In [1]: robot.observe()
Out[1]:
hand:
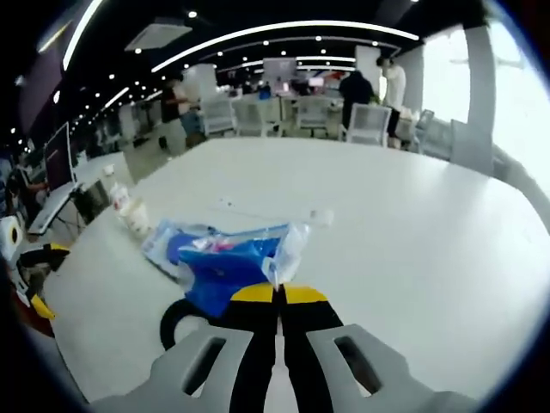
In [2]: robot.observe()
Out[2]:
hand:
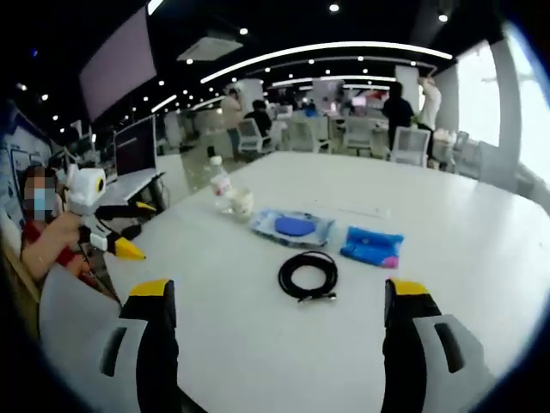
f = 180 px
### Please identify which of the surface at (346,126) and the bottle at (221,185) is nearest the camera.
bottle at (221,185)

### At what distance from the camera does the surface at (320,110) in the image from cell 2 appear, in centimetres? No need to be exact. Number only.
293

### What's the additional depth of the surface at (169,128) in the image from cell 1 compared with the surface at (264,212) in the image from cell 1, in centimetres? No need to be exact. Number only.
313

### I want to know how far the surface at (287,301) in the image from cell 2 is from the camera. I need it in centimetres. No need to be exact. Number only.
28

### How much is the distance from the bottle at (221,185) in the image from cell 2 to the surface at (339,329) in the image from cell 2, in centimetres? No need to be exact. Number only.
46

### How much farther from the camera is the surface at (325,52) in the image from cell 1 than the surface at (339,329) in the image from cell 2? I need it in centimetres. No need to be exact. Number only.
379

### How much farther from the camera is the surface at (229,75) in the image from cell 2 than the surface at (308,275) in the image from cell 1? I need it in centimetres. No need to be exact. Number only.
404

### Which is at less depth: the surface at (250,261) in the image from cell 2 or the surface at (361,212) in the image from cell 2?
surface at (250,261) in the image from cell 2

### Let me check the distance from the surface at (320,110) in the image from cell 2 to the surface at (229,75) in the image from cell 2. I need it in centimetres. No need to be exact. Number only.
332

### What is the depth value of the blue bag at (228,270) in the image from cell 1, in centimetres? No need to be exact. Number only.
13

